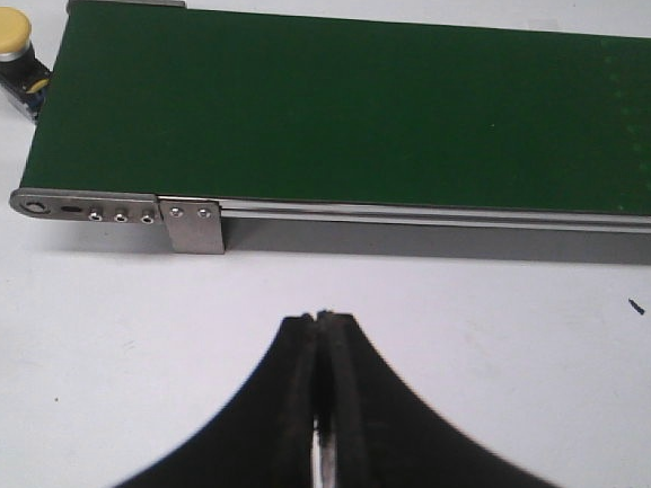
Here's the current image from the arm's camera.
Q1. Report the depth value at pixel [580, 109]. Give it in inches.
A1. About 14.5 in

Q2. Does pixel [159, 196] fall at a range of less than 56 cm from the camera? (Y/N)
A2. Y

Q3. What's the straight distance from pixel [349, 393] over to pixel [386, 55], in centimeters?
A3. About 32.9 cm

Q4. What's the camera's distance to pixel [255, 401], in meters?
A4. About 0.082 m

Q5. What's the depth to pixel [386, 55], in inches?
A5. About 14.7 in

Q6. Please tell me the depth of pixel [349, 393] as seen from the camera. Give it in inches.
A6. About 3.3 in

